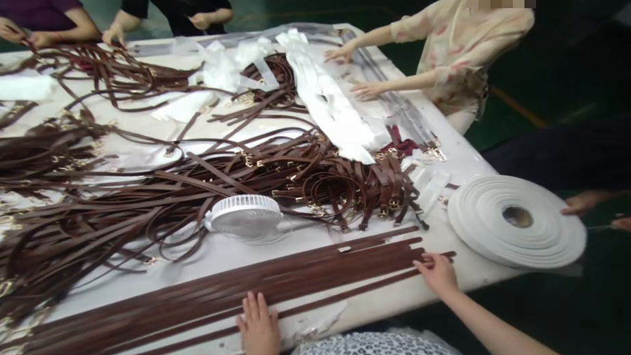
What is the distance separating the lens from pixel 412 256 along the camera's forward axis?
23.57 inches

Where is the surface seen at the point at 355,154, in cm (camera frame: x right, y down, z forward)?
(14.0, -10.2, 75.6)

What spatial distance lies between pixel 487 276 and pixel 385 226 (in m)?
0.332

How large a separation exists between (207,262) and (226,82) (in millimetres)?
991

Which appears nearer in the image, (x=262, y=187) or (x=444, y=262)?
(x=444, y=262)

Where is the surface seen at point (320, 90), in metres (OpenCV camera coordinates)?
(0.025, -0.523, 1.046)

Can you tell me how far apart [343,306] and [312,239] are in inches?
9.41

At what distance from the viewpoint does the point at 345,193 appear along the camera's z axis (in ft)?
2.330

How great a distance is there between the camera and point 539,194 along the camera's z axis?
27.38 inches

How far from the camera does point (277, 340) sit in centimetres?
42.7

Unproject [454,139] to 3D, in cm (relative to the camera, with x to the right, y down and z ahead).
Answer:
(57.7, -20.8, 89.0)

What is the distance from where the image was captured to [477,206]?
2.097ft

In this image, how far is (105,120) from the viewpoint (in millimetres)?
1003

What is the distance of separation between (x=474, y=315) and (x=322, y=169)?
57.7 cm

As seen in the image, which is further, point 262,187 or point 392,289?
point 262,187

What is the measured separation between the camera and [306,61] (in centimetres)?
115.5

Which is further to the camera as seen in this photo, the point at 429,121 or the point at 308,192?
the point at 429,121

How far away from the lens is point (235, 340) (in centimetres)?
47.2

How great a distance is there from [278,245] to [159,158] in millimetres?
633

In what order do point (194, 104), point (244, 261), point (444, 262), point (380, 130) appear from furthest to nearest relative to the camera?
point (194, 104), point (380, 130), point (244, 261), point (444, 262)

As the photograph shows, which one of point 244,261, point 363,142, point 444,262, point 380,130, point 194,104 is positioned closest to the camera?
point 444,262

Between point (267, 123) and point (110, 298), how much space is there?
0.864 meters

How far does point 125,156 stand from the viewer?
0.859 m
